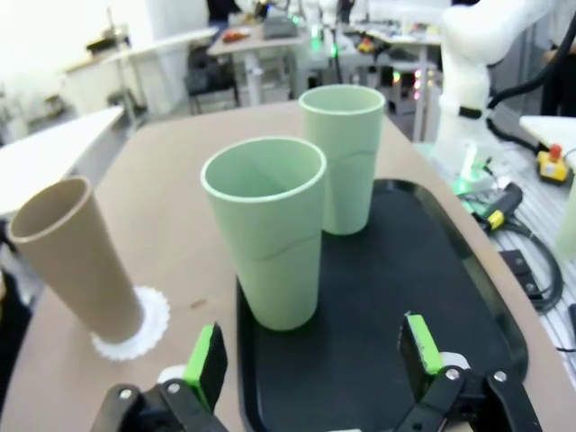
(1) Which one's further back, pixel 190,203 or pixel 450,309?
Solution: pixel 190,203
(2) Next: pixel 154,77 or the scalloped white coaster @ 155,321, which is closer to the camera?
Solution: scalloped white coaster @ 155,321
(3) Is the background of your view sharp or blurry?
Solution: Blurry, and brightly lit
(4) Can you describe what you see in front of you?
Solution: Two pale green cups stand on a black tray on a table, and a brown cup stands on a white coaster to the left. My two gripper fingers, with bright green pads, show at the bottom of the view. Behind the table is a blurry workspace with other tables and a white robot arm on the right.
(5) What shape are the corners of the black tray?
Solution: The corners of the black tray are rounded.
(6) how far apart pixel 311,244 and the scalloped white coaster @ 155,321
(in centimeters) Roughly is fine. Digits only.
Solution: 20
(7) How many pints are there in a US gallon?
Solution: There are eight pints in a US gallon.
